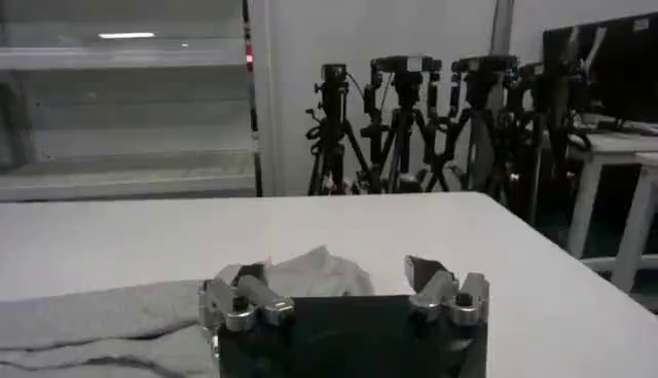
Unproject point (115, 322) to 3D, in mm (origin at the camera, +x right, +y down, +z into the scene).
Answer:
(-219, 127, 340)

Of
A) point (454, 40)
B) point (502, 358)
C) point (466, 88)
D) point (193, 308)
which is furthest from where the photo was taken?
point (454, 40)

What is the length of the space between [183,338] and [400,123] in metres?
1.04

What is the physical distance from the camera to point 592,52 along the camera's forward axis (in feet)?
4.35

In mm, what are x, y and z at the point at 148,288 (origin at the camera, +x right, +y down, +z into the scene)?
(-215, 108, 395)

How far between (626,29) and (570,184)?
0.57 m

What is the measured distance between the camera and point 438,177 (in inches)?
51.43

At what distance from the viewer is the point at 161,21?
1268 mm

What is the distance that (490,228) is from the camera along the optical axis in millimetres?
533

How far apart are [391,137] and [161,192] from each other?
776 millimetres

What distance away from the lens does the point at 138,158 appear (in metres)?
1.30

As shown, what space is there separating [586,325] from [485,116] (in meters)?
1.02

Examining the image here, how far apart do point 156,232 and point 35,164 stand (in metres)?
1.11

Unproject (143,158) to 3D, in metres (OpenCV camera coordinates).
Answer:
(-0.731, -0.143, 1.305)

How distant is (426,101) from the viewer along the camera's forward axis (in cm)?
136.0

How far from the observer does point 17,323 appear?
0.34 metres

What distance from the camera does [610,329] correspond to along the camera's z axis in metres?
0.32

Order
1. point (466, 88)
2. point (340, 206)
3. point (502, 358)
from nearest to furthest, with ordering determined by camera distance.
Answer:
1. point (502, 358)
2. point (340, 206)
3. point (466, 88)

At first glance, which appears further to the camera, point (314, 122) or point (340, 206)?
point (314, 122)

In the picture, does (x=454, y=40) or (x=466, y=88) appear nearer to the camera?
(x=466, y=88)

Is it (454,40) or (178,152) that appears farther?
(454,40)

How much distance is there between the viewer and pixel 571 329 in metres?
0.32

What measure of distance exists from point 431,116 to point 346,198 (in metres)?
0.78
